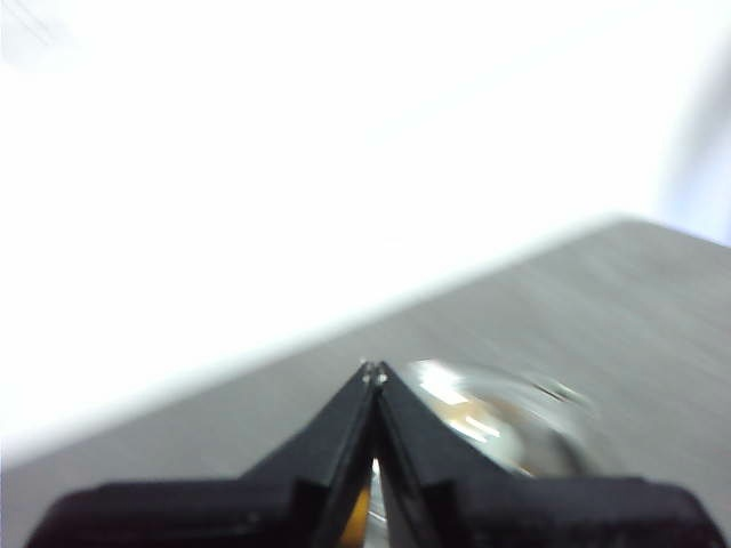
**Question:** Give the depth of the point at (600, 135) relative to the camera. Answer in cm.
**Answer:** 97.3

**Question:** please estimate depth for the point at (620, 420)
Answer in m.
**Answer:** 0.617

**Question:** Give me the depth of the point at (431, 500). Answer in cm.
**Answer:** 6.8

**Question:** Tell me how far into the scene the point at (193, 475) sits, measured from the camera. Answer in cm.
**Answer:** 61.8

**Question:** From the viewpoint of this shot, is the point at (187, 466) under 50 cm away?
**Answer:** No

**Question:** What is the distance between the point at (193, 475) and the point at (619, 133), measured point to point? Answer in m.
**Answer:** 0.924

